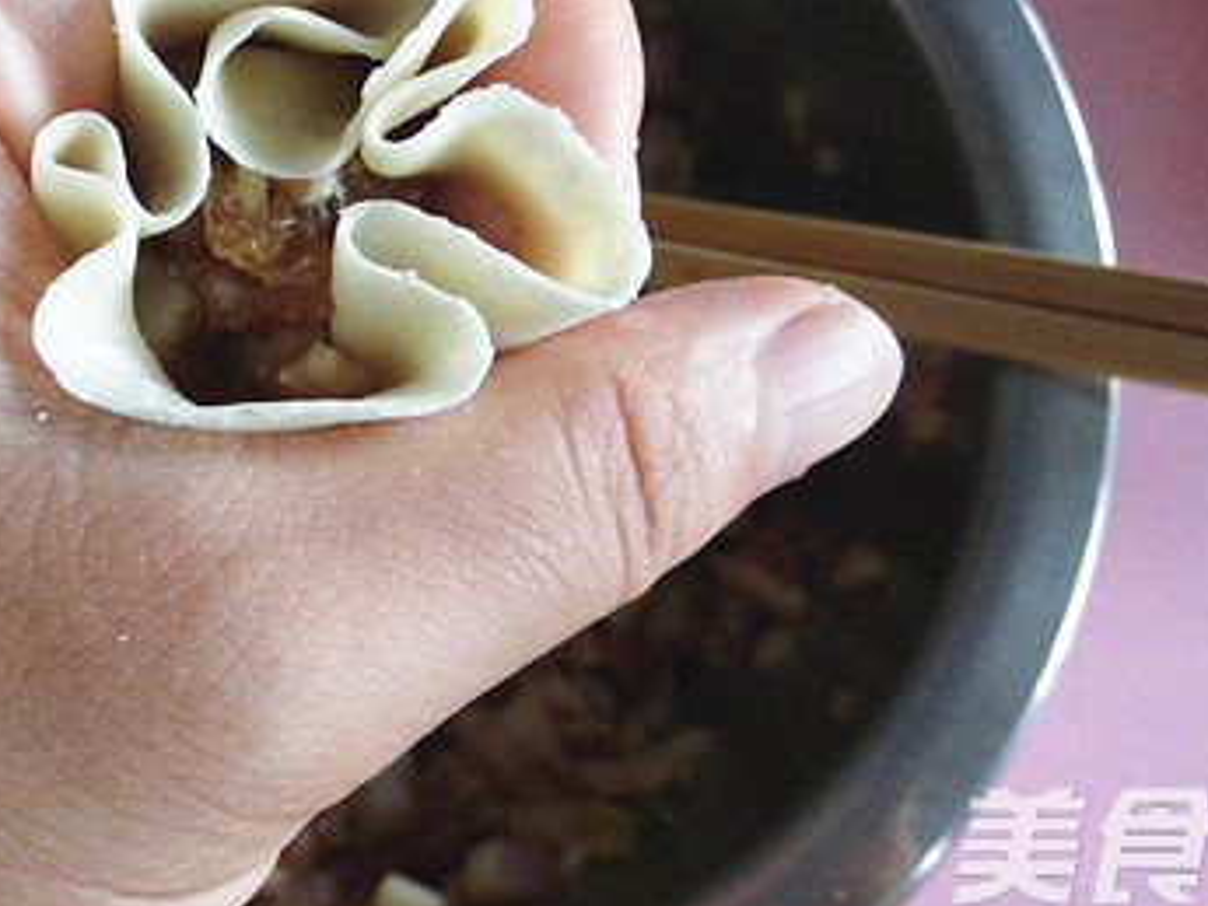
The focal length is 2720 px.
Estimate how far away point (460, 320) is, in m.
0.220
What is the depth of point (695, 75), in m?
0.323
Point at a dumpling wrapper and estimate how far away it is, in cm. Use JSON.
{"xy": [306, 113], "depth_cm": 25.0}
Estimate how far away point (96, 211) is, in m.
0.227
